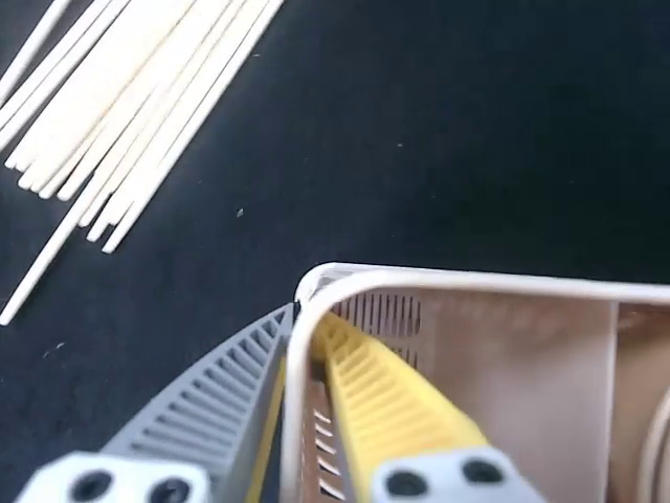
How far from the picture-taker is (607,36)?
0.933ft

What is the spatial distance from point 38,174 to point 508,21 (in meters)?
0.289

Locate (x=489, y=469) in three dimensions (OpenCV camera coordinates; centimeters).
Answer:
(2.5, 3.6, 7.8)

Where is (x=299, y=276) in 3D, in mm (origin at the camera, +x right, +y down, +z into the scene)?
(-20, 14, 269)

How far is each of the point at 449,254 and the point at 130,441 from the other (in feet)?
0.696

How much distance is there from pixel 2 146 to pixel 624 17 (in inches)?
14.86

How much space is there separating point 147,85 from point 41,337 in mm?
155

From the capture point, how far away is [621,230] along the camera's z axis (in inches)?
10.65

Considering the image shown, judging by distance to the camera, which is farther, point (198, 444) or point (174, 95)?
point (174, 95)

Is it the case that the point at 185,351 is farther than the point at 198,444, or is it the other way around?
the point at 185,351

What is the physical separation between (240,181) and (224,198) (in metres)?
0.013

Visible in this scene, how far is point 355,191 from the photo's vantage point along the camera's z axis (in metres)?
0.274

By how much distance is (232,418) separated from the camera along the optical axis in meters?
0.094

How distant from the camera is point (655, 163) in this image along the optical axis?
0.275 m

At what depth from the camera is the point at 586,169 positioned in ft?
0.901

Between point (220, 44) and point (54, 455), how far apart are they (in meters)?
0.246

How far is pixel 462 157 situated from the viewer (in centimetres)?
27.5

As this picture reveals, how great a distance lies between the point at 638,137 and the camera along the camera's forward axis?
277 millimetres

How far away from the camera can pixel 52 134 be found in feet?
0.901

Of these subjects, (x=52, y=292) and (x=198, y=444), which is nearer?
(x=198, y=444)

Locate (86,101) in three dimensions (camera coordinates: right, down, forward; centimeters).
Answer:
(-14.5, -8.7, 27.7)
